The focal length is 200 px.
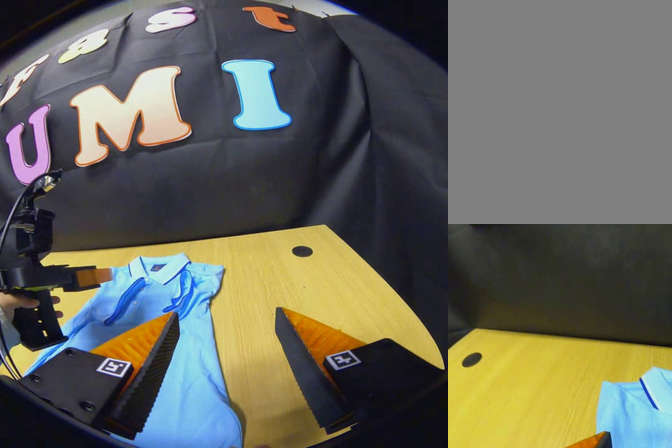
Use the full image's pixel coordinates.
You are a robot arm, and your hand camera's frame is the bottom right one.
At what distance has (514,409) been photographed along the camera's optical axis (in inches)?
11.11

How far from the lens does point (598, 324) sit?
390 millimetres

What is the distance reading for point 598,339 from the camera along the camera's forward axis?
41.7 cm

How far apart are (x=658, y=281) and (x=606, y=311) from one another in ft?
0.387

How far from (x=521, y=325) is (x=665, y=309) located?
0.328m

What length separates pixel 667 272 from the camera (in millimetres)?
272

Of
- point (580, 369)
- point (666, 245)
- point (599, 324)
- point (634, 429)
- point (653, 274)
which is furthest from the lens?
point (599, 324)

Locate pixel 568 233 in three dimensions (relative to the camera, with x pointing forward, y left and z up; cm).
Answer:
(30.9, 1.1, 19.8)

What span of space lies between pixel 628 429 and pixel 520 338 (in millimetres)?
349

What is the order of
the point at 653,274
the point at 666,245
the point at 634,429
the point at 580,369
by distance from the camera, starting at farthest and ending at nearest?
the point at 580,369 > the point at 653,274 > the point at 666,245 > the point at 634,429

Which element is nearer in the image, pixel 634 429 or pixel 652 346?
pixel 634 429

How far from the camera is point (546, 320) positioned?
17.34 inches

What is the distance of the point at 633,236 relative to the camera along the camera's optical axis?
0.266 m

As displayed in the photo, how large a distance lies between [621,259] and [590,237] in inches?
2.81

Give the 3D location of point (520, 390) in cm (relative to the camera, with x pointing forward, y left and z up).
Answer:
(31.7, 7.3, -9.5)

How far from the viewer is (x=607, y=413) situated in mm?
230

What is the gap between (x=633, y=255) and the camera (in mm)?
284

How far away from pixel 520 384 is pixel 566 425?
125 millimetres

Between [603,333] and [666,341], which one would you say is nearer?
[666,341]

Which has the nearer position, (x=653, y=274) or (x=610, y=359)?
(x=653, y=274)

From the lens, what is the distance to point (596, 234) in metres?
0.289

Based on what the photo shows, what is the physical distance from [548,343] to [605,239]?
0.259 m

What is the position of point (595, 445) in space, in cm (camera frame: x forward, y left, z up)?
(11.8, -1.7, -8.6)
